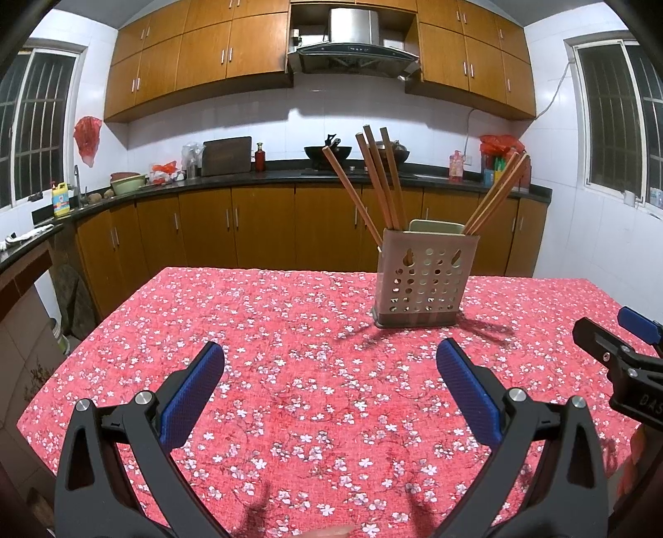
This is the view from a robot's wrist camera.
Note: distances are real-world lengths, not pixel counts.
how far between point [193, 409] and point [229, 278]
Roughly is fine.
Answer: 0.4 metres
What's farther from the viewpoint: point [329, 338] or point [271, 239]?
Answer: Point [271, 239]
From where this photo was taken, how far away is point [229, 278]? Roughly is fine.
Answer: 0.5 metres
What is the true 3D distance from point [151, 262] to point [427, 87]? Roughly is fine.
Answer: 2.4 metres
